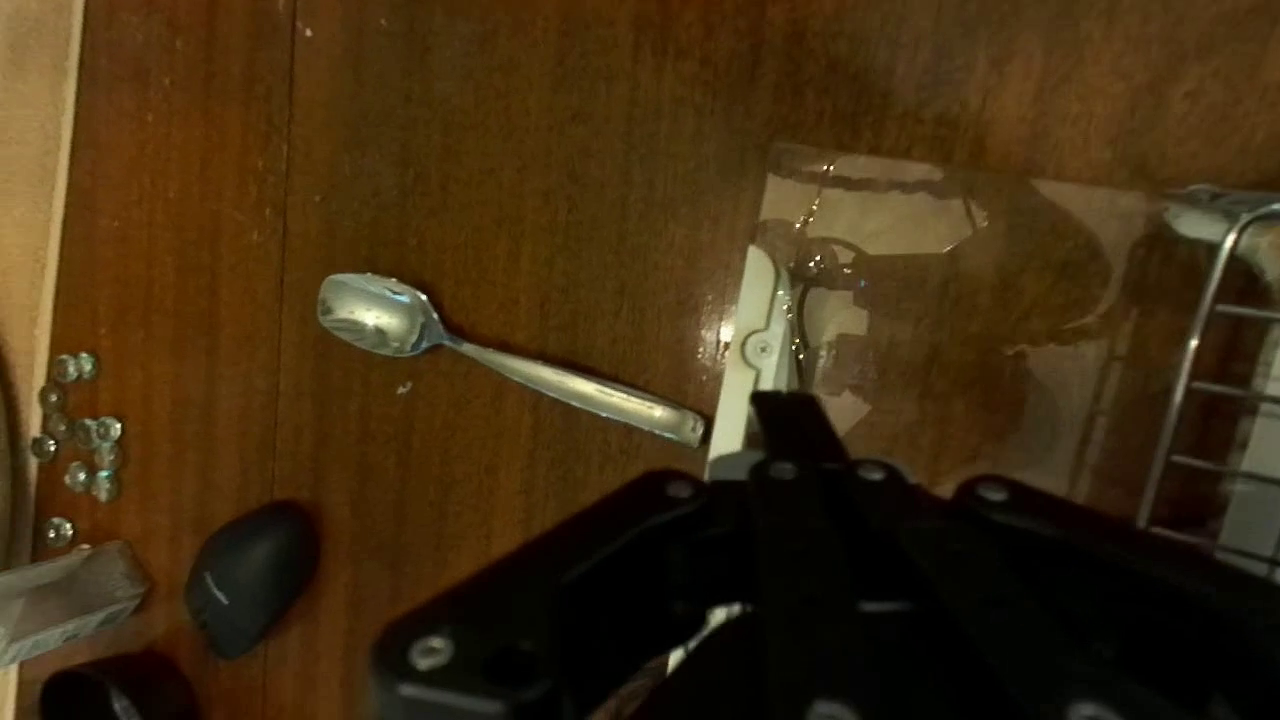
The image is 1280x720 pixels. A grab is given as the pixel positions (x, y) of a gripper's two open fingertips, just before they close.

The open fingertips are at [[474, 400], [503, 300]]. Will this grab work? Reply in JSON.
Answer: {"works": true}

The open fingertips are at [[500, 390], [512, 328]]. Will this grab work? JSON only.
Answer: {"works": true}

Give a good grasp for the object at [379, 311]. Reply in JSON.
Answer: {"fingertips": [[502, 390], [521, 328]]}

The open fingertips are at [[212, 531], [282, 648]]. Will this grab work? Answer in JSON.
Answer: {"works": true}

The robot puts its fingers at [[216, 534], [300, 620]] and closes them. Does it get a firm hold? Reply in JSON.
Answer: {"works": true}

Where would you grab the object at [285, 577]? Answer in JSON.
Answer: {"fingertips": [[209, 530], [300, 635]]}

